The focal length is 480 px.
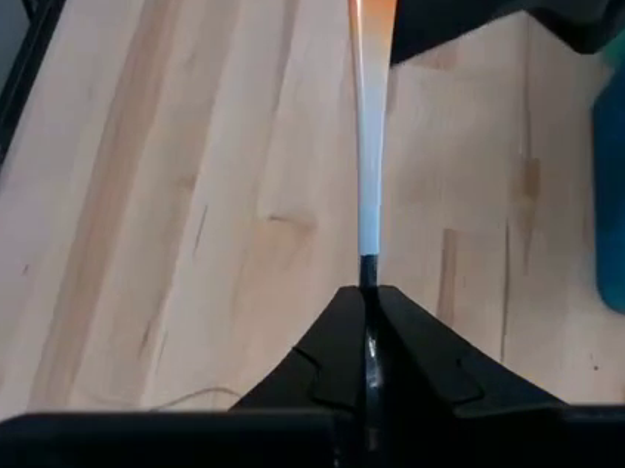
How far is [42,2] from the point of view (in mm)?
393

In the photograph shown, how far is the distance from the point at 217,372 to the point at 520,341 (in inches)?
7.74

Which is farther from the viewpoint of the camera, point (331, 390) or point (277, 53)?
point (277, 53)

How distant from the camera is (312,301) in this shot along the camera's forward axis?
31.9 cm

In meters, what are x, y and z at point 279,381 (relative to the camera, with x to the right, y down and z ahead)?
(-0.004, 0.020, 0.066)

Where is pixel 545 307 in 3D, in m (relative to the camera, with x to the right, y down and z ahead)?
(0.156, 0.049, 0.315)

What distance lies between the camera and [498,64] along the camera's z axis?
1.222ft

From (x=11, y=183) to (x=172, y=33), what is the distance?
0.539 feet

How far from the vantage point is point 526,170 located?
34.5cm

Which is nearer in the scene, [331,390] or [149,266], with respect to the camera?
[331,390]

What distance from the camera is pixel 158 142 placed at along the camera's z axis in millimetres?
355

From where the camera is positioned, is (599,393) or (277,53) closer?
(599,393)

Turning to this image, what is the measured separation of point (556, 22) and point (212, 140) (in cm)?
24.2

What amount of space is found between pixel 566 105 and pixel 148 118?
0.317m

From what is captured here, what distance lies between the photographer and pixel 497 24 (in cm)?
38.4

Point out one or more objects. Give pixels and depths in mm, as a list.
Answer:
- thin strip (368,161): 108 mm

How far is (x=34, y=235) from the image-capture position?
334mm

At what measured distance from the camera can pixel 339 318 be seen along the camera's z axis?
8.9cm
